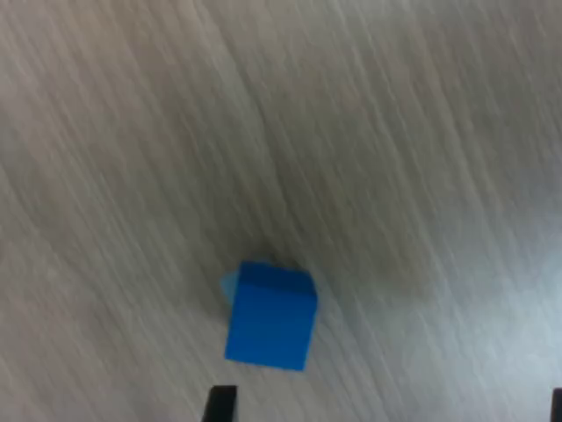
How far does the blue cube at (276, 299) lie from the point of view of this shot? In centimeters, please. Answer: 16.5 centimeters
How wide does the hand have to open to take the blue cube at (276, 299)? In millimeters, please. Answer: 25 millimeters
